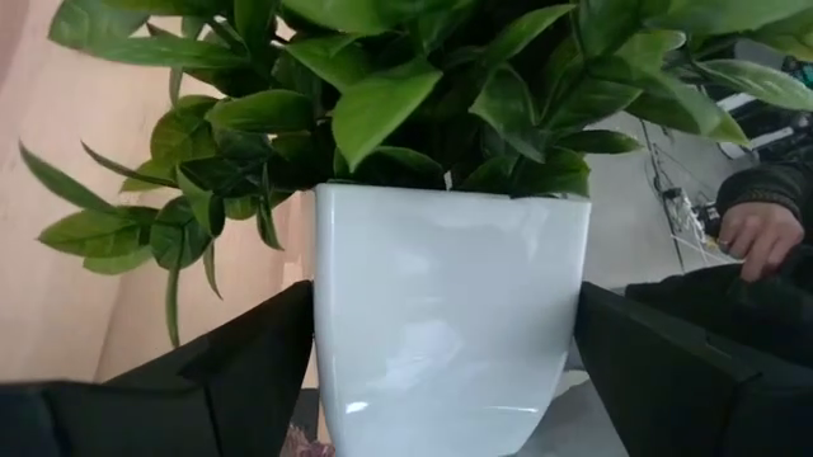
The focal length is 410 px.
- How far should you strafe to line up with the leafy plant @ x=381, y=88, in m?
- left by 0.016 meters
